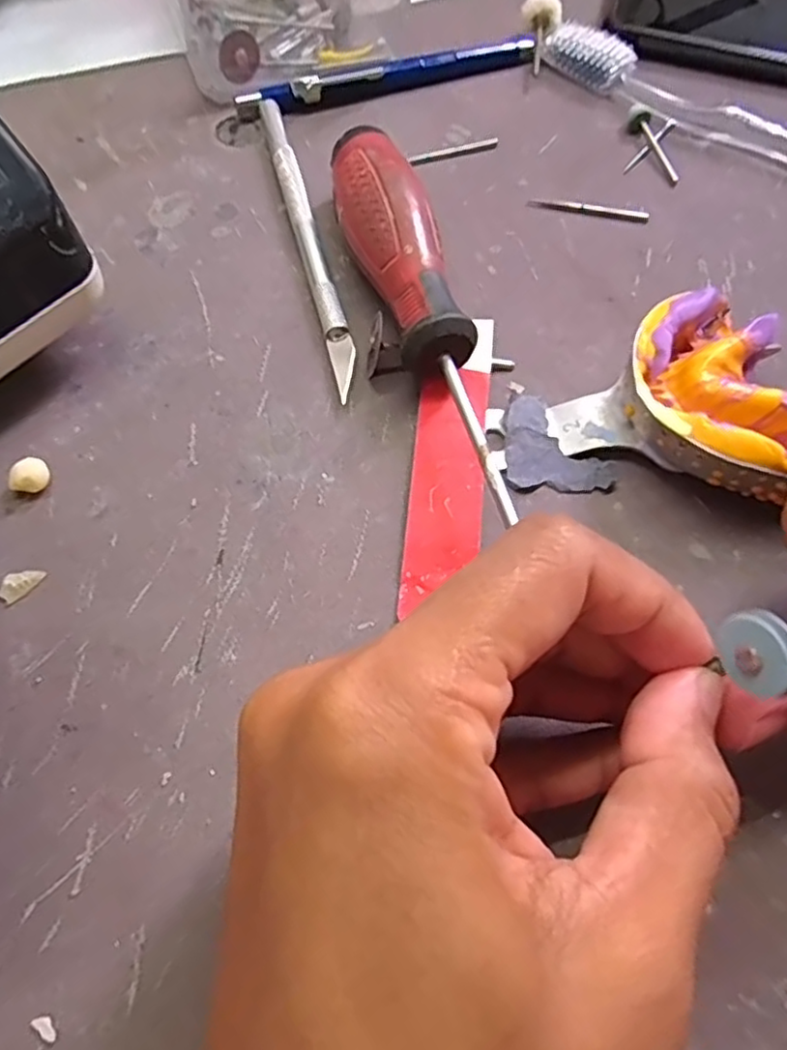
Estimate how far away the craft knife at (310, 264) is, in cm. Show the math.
Edge pixels: (268, 99), (351, 386)
Physical span across the view: about 10.2 cm
Span in the image = sqrt((351 - 268)^2 + (386 - 99)^2) = 299 px
Focal length: about 660 px
Distance = focal length * physical span / span in the image = 660 * 10.2 / 299 = 22.5 cm
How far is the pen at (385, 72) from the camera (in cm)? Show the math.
Edge pixels: (235, 108), (534, 47)
Physical span across the view: about 12.2 cm
Span in the image = sqrt((534 - 235)^2 + (108 - 47)^2) = 305 px
Distance = focal length * physical span / span in the image = 660 * 12.2 / 305 = 26.4 cm
